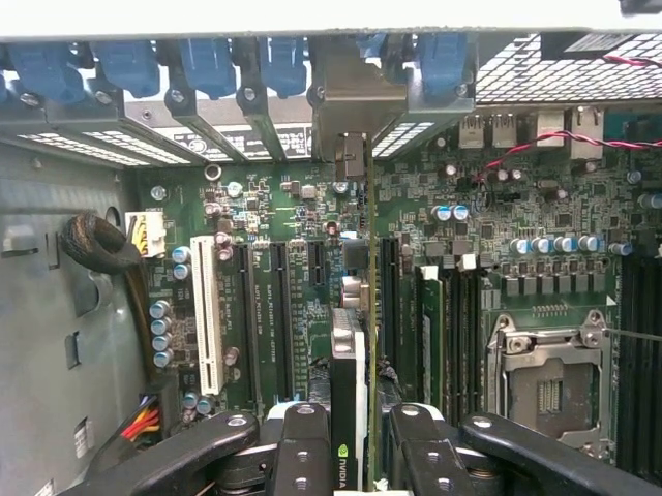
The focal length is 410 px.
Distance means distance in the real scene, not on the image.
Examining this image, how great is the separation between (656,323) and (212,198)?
27.0 centimetres

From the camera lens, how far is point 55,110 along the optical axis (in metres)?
0.113

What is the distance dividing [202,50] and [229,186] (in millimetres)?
126

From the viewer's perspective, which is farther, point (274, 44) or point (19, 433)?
point (19, 433)

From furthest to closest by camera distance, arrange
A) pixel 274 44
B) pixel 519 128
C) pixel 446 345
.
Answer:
pixel 446 345 → pixel 519 128 → pixel 274 44

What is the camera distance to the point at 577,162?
23.0 centimetres

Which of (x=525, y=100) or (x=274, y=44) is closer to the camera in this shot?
(x=274, y=44)

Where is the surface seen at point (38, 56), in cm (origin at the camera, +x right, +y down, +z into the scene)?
(-7.1, -4.8, 9.8)

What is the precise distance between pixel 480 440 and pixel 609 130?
0.690ft

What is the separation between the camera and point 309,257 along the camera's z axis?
0.224 metres

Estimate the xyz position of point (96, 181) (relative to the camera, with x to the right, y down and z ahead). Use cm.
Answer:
(-11.1, -3.4, 19.1)

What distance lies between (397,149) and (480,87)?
4.4cm

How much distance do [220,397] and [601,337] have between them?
0.224 metres

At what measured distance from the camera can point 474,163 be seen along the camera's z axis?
22.8cm

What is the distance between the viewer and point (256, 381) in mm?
233

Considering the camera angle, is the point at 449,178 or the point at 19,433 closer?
the point at 19,433

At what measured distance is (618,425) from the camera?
9.69 inches

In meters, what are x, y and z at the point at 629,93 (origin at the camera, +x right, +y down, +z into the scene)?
(0.137, -0.073, 0.185)

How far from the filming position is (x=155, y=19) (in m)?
0.075

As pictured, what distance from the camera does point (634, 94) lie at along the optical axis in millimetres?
188

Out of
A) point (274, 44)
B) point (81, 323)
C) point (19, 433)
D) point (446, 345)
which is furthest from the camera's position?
point (446, 345)

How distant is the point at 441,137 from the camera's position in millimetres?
221

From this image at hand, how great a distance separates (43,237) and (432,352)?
0.602 feet
